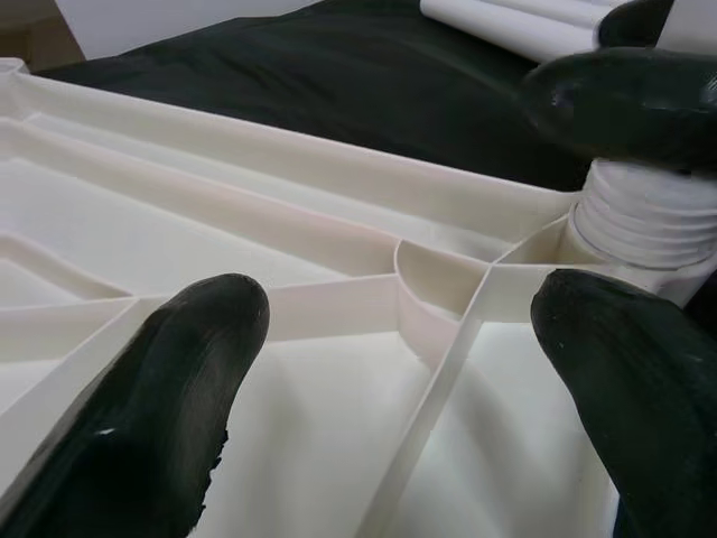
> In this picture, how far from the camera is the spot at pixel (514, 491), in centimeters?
Roughly 13.7 centimeters.
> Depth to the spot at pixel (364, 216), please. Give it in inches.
9.1 inches, roughly.
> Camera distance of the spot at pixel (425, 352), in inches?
Roughly 6.9 inches from the viewpoint.
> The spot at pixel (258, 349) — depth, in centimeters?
It's roughly 9.8 centimeters from the lens.
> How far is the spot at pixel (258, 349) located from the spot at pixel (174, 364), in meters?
0.034 meters or so.
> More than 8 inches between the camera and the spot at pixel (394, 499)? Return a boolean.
false
